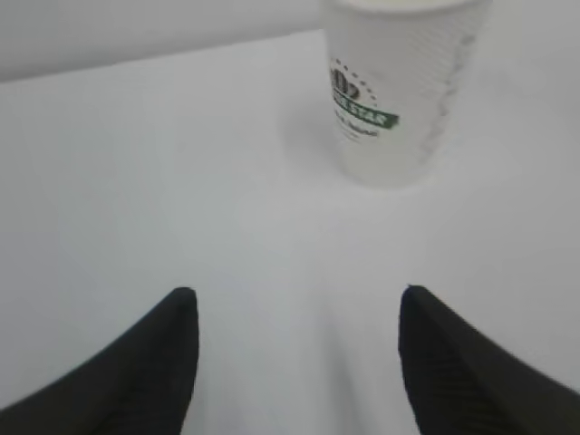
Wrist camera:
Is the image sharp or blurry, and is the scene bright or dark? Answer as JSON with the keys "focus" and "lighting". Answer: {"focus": "blurry", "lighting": "bright"}
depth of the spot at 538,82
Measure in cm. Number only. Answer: 32.4
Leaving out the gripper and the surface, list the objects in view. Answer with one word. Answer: Cup
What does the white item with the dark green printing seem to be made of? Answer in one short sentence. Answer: It seems to be made of paper.
